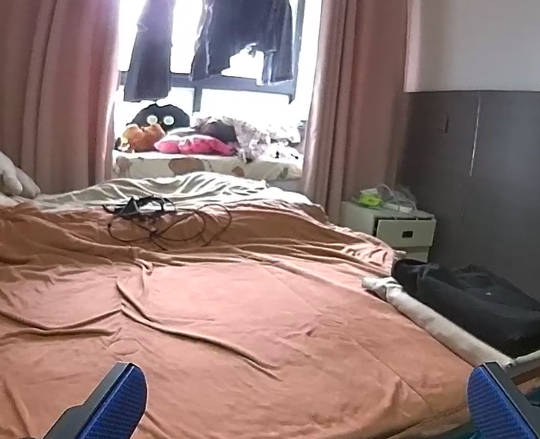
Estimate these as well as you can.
how far is it point <51, 88> to point <239, 50>
Answer in feet. Return JSON. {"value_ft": 4}
how far is it point <526, 213> to point <326, 47>
Answer in feet. Return JSON. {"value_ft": 4}
how far is it point <389, 102> to point <19, 285>
Answer in feet. Return JSON. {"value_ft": 7}
Say which is more distant from the camera: point <281, 31> or point <19, 285>. Return JSON. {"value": "point <281, 31>"}
